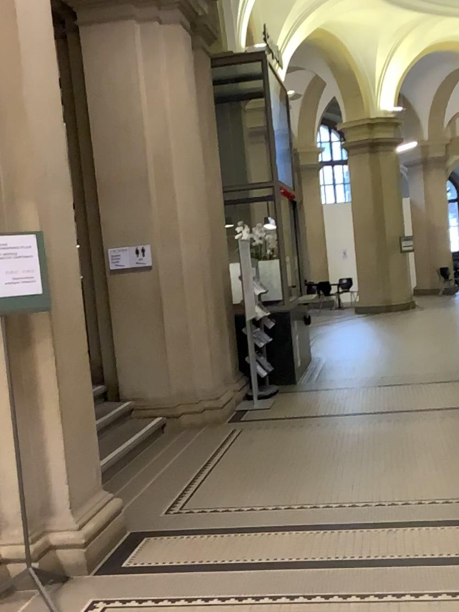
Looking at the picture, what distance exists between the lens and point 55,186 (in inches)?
191

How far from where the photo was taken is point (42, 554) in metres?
4.60

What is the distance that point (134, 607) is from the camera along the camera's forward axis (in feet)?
13.1

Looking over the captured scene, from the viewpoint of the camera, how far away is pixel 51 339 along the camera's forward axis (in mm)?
4672

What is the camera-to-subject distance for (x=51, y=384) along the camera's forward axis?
4.62m

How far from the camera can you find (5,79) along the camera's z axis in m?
4.68

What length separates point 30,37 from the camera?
15.9 ft

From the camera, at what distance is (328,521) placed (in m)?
4.90

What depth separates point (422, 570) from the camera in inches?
163
